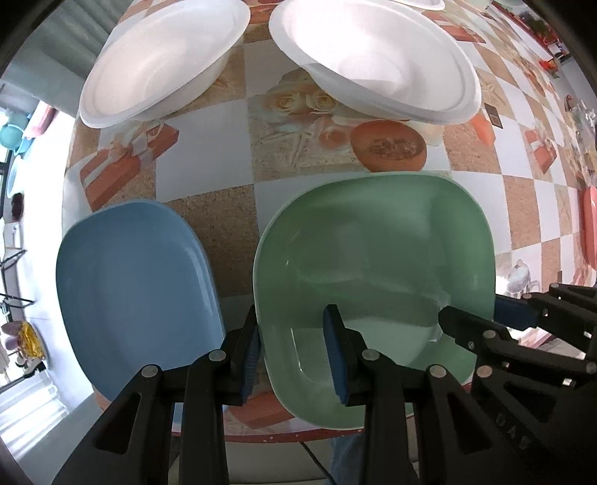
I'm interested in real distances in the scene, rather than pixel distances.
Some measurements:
How far off is the spot at pixel (449, 396) from the spot at pixel (173, 361)?
15.6 centimeters
In this picture, how far from the camera is the spot at pixel (449, 396)?
5.1 centimeters
Which lies at the greater depth: the spot at pixel (173, 358) or the spot at pixel (410, 389)?
the spot at pixel (173, 358)
Report the depth value at the spot at pixel (173, 361).
12.9 centimeters
What's the straight distance from the spot at pixel (490, 212) over to the spot at pixel (410, 389)?
15.9 centimeters
Estimate how far from the lens the spot at pixel (209, 373) is.
6.5 centimeters
How far is the spot at pixel (491, 303) from where the picture was taken?
9.9 centimeters
How far is it from the spot at pixel (173, 358) over to the spot at pixel (491, 303)?
20.6 centimeters
